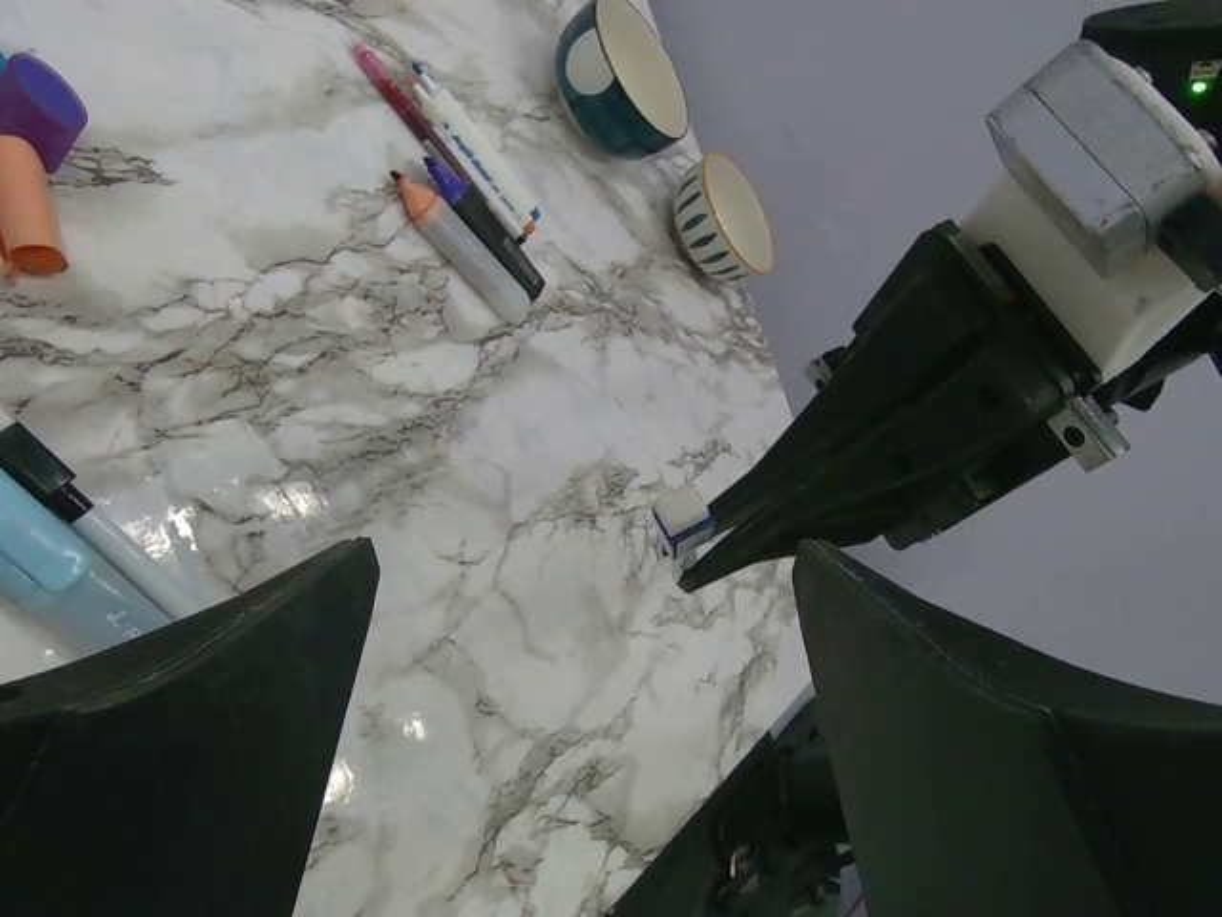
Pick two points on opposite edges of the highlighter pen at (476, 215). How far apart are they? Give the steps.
Real size ≈ 9.8 cm
Edge pixels: (426, 157), (541, 290)
Size in the image = √((541 − 426)² + (290 − 157)²) = 176 px
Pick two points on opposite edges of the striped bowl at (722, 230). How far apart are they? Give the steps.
Real size ≈ 9.8 cm
Edge pixels: (701, 163), (739, 277)
Size in the image = √((739 − 701)² + (277 − 163)²) = 120 px
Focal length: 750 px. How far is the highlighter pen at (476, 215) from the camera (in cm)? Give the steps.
Depth = focal length × real size ÷ size in the image = 750 × 9.8 ÷ 176 = 41.8 cm
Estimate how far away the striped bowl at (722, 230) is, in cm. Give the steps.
Depth = focal length × real size ÷ size in the image = 750 × 9.8 ÷ 120 = 61.3 cm
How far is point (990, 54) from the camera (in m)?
0.65
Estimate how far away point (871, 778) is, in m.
0.11
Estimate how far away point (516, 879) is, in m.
0.34
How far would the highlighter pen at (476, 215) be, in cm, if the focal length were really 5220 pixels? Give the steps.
Depth = focal length × real size ÷ size in the image = 5220 × 9.8 ÷ 176 = 290.7 cm
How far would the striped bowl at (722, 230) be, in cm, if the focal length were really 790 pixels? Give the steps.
Depth = focal length × real size ÷ size in the image = 790 × 9.8 ÷ 120 = 64.5 cm
